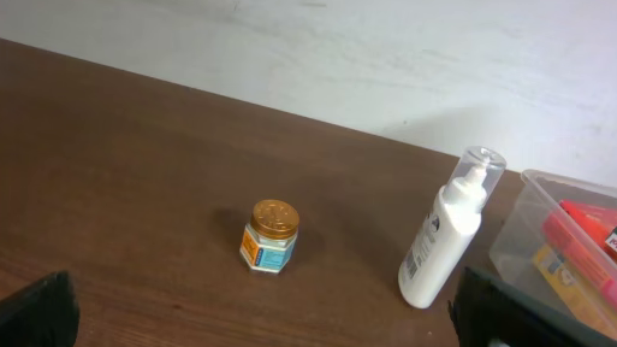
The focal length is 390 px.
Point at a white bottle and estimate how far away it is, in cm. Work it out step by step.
Location: (451, 223)
Opposite edges: (428, 215), (471, 238)
Apparent span = √((471 − 428)² + (238 − 215)²) = 49 px
Physical span ≈ 3.5 cm
Distance from the camera = focal length × physical span / apparent span = 390 × 3.5 / 49 = 27.9 cm
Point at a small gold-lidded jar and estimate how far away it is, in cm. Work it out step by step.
Location: (270, 236)
Opposite edges: (261, 270), (278, 201)
Apparent span = √((278 − 261)² + (270 − 201)²) = 71 px
Physical span ≈ 5.9 cm
Distance from the camera = focal length × physical span / apparent span = 390 × 5.9 / 71 = 32.4 cm
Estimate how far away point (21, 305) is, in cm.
7.4
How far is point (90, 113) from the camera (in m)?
0.507
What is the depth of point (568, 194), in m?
0.381
